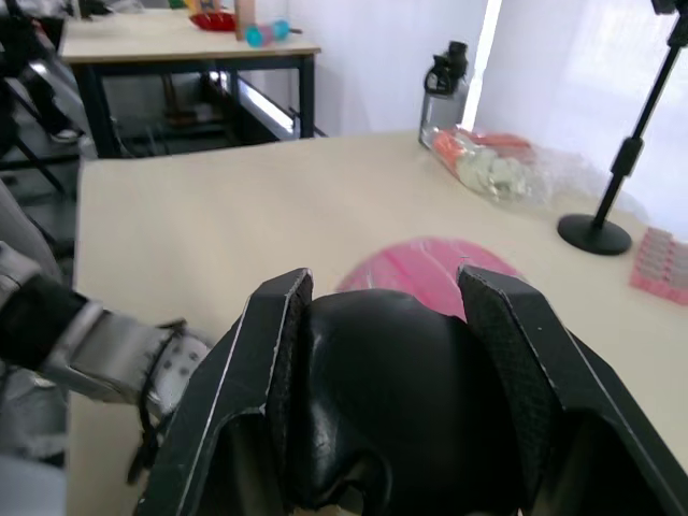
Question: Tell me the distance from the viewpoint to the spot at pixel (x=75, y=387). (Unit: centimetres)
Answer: 29.9

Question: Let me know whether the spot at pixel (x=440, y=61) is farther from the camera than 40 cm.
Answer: Yes.

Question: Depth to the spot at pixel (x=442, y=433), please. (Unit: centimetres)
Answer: 6.5

